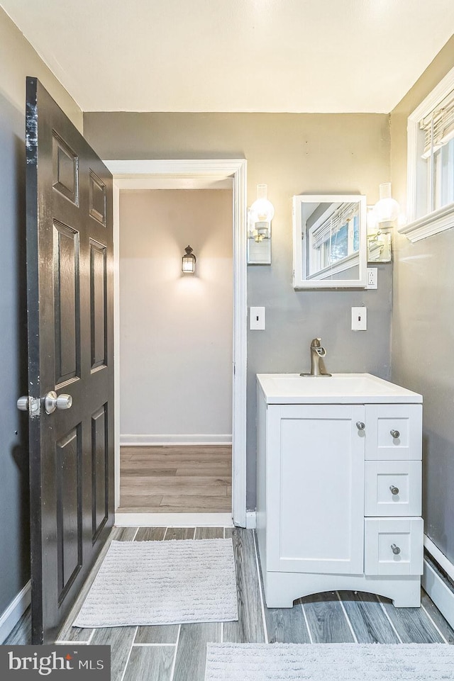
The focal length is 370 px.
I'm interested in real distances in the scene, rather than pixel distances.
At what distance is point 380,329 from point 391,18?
1.41 metres

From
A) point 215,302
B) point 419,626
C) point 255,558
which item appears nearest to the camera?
point 419,626

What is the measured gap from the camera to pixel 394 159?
2092mm

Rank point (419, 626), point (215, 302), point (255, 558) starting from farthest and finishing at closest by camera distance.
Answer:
point (215, 302) → point (255, 558) → point (419, 626)

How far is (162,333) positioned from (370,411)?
7.69ft

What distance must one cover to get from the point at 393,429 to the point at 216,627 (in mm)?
1056

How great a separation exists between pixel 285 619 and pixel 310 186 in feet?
6.92

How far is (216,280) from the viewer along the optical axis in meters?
3.50

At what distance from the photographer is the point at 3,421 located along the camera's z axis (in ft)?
4.54

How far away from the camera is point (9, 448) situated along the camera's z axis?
4.62 ft

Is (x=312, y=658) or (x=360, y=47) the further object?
(x=360, y=47)

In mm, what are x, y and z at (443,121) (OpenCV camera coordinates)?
(960, -974, 1666)

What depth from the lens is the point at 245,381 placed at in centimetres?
215

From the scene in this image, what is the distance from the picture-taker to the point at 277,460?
61.2 inches

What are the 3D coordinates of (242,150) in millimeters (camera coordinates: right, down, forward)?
(87, -1080, 2129)

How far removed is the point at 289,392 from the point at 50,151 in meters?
1.31

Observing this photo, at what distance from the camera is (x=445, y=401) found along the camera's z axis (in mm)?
1607

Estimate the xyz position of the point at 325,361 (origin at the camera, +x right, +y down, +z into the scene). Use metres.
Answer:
(0.57, 0.12, 2.17)

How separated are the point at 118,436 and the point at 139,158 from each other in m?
1.66

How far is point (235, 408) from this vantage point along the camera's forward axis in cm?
217

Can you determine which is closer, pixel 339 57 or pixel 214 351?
pixel 339 57

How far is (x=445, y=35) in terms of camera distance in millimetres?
1551

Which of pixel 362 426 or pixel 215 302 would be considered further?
pixel 215 302
